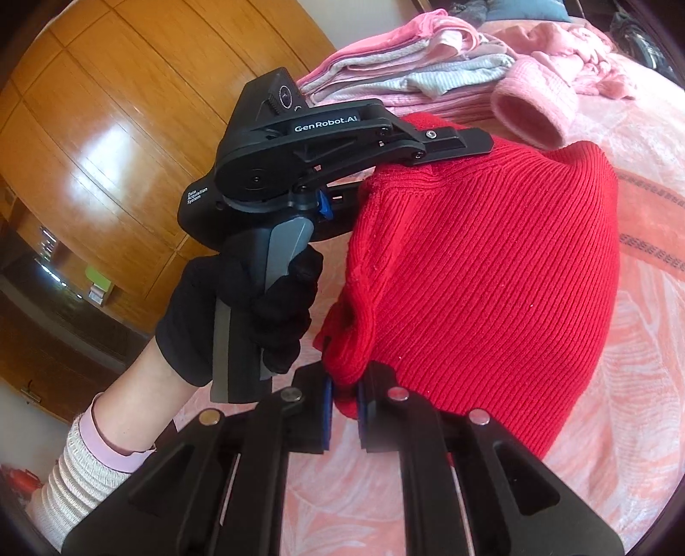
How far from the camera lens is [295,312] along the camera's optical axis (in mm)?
135

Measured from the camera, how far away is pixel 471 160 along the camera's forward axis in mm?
121

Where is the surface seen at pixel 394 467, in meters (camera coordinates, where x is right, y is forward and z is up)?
(0.041, 0.169, -0.149)

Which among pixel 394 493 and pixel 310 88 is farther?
pixel 310 88

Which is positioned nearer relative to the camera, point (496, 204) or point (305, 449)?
point (305, 449)

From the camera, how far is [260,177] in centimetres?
10.8

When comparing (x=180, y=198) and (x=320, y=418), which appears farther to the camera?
(x=180, y=198)

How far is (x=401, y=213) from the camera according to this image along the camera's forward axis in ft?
0.399

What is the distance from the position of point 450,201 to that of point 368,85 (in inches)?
15.64

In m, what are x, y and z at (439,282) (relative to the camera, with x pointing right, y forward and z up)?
(0.045, 0.119, -0.001)

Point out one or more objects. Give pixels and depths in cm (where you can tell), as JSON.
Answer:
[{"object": "bed", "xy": [634, 428]}, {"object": "red sweater", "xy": [492, 278], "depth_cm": 11.2}]

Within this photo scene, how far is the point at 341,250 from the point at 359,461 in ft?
0.821

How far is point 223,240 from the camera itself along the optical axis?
141 millimetres

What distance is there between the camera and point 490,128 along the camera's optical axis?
32.2 cm

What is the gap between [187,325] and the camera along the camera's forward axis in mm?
148

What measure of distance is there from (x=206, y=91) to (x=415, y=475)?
5.930 feet

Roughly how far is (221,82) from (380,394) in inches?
71.95

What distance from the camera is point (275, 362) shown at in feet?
0.440
